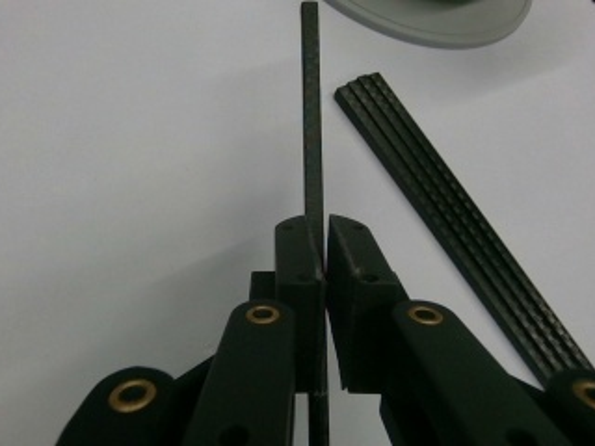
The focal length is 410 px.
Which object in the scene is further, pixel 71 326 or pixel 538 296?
pixel 538 296

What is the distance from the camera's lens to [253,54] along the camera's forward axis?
0.18 metres

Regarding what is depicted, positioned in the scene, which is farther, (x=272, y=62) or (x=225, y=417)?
(x=272, y=62)

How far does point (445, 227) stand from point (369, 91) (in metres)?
0.07

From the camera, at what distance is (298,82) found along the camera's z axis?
0.18 meters

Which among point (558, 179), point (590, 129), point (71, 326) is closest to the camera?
point (71, 326)

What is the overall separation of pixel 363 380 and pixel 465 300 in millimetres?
90

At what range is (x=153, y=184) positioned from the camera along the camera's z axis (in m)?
0.14

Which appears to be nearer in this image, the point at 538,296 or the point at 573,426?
the point at 573,426

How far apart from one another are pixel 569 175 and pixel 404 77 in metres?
0.09

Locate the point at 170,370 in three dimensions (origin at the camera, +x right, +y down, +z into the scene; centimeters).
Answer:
(-3.9, 4.5, 12.1)

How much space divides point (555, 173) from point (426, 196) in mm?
75

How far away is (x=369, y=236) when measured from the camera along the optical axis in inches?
3.72

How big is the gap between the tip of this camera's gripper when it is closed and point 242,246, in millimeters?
38

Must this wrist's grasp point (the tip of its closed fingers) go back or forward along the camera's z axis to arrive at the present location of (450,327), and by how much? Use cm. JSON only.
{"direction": "back", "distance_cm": 4.5}

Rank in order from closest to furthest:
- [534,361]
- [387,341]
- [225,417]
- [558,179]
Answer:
[225,417] → [387,341] → [534,361] → [558,179]

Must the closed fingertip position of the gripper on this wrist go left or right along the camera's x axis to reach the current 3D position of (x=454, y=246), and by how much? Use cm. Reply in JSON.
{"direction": "right", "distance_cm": 5.5}

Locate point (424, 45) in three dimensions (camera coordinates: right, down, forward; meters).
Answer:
(0.065, -0.091, 0.209)

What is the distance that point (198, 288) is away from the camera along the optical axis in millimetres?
133

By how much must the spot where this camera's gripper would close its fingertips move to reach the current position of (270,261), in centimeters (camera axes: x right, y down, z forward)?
(-1.5, 0.6, 2.9)

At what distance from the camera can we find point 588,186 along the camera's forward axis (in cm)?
19.4

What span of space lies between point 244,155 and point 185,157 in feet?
0.07

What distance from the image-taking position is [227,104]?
166 mm

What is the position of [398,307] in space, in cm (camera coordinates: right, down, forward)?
(1.8, 1.5, 7.4)

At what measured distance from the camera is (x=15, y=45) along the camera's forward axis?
0.510ft

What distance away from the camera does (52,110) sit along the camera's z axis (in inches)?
5.81

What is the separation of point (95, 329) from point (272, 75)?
0.12 metres
